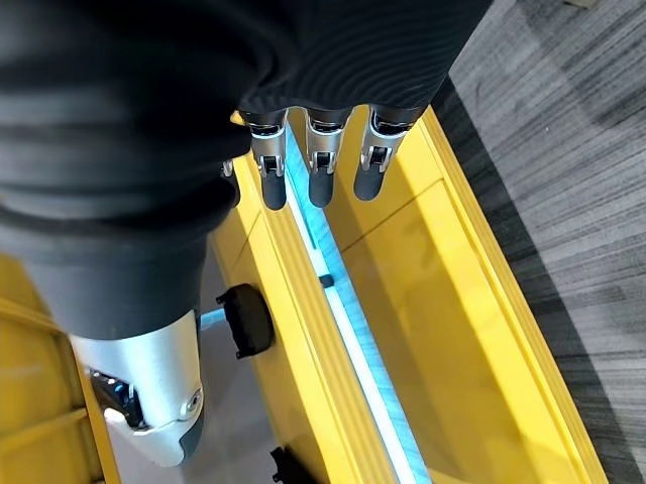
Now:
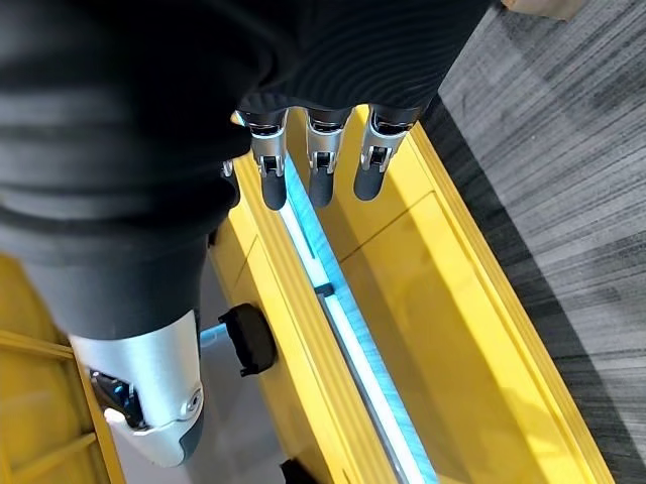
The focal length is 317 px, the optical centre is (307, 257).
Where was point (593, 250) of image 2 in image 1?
[600, 248]
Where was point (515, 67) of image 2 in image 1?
[532, 55]
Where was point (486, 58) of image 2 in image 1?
[503, 46]
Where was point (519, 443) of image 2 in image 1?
[514, 441]
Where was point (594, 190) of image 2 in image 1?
[606, 185]
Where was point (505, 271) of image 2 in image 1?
[511, 268]
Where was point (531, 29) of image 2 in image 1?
[551, 16]
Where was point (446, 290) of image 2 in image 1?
[448, 282]
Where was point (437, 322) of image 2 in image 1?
[437, 314]
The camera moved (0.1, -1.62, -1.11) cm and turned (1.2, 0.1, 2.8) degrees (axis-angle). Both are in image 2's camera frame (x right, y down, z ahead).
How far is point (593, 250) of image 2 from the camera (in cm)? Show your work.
Same point in image 1: (600, 248)
Lens distortion: small
Corrected for the turn = (600, 248) rotated by (-1.2, -0.1, -2.8) degrees = (598, 240)
Parallax in y = 240 - 250 = -10 px
Pixels from centre = 240 - 257 = -17 px
Depth = (focal length · move down - pixels from centre · move ahead) / parallax = (317 · (-1.62) - (-17) · (-1.11)) / (-10) = (-513.54 - 18.87) / (-10) = -532.41 / (-10) = 53.2 cm
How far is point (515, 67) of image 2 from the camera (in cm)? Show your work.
Same point in image 1: (532, 55)
Lens distortion: small
Corrected for the turn = (532, 55) rotated by (-1.2, -0.1, -2.8) degrees = (518, 54)
Parallax in y = 54 - 67 = -13 px
Pixels from centre = 54 - 257 = -203 px
Depth = (focal length · move down - pixels from centre · move ahead) / parallax = (317 · (-1.62) - (-203) · (-1.11)) / (-13) = (-513.54 - 225.33) / (-13) = -738.87 / (-13) = 56.8 cm
